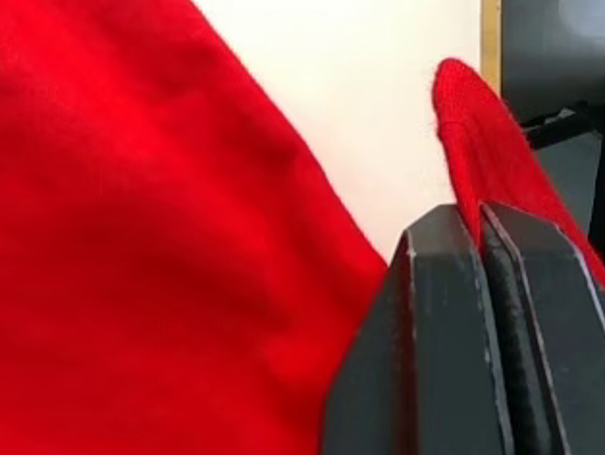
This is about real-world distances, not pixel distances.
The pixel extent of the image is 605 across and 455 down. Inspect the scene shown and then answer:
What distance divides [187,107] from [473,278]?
0.06 meters

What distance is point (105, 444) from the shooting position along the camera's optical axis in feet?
0.32

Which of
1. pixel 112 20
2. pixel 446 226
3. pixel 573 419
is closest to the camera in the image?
pixel 573 419

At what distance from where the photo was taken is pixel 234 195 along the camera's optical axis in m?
0.11

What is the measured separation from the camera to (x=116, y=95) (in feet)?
0.36

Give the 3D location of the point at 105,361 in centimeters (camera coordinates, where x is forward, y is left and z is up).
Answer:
(10.0, 2.4, -1.7)

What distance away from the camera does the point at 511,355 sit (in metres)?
0.07

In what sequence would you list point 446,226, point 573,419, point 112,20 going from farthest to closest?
point 112,20, point 446,226, point 573,419

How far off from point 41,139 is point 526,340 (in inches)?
2.71

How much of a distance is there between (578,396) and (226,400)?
0.05 meters

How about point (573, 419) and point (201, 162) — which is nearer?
point (573, 419)

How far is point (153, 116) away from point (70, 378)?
0.122ft

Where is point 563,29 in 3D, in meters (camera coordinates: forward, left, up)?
(0.382, -0.138, 0.104)

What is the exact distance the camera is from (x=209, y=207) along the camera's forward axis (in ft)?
0.34

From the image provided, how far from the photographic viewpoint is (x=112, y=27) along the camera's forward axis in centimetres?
11.5

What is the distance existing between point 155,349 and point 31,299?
0.02m

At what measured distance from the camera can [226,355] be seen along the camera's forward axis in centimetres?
10.1

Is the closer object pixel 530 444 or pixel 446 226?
pixel 530 444

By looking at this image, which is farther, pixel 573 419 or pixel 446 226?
pixel 446 226

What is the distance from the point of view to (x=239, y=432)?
0.10 m

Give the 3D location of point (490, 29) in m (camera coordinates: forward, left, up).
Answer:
(0.157, -0.040, 0.042)

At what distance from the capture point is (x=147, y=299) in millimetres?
101
